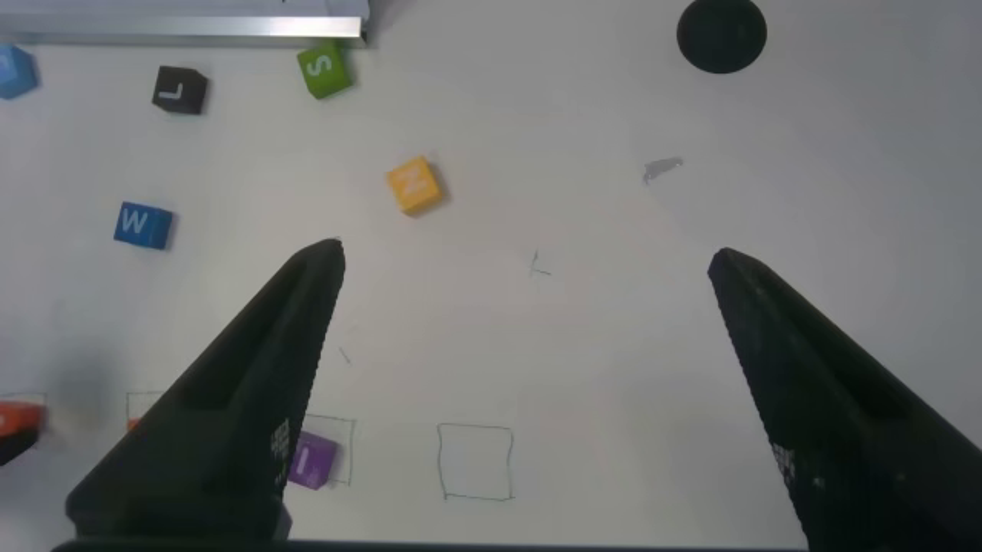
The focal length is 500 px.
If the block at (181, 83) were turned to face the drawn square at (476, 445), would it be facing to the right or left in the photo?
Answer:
Right
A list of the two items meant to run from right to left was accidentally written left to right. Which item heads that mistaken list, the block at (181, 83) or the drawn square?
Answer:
The block
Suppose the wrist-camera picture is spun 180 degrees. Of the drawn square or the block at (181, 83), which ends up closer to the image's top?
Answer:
The drawn square
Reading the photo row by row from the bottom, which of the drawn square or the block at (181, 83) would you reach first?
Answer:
The drawn square
